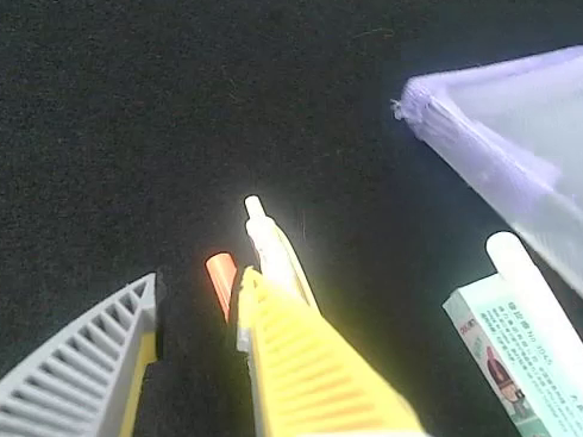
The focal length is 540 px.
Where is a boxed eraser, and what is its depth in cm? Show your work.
Position in the image: (516, 375)
Endpoints: (492, 388), (578, 336)
Span in the image = √((578 − 492)² + (388 − 336)²) = 100 px
True span ≈ 3.0 cm
Distance from the camera = focal length × true span ÷ span in the image = 540 × 3.0 ÷ 100 = 16.2 cm
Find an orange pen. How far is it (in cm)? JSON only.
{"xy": [220, 275], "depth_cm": 18.6}
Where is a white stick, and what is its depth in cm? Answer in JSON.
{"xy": [545, 310], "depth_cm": 17.1}
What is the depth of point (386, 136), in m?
0.227
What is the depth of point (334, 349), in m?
0.102
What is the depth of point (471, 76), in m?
0.234
